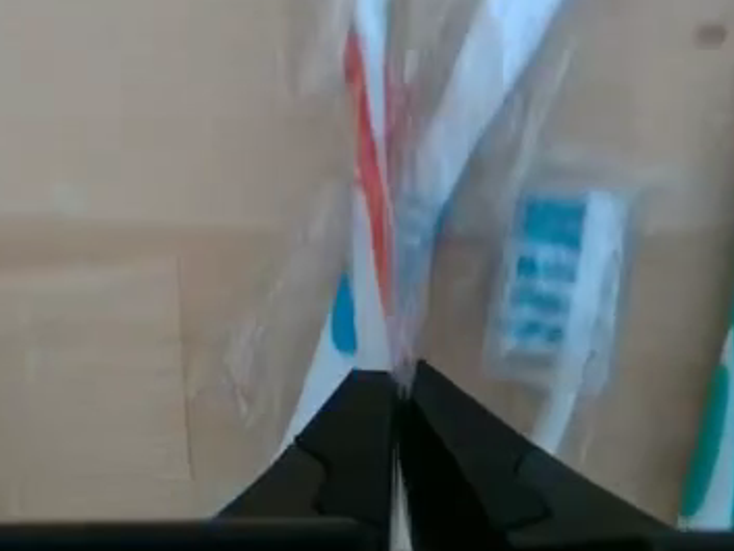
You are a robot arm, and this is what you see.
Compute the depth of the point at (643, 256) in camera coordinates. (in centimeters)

13.4

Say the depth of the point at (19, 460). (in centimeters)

15.0

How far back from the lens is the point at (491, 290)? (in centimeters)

13.3

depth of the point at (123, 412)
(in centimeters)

14.7

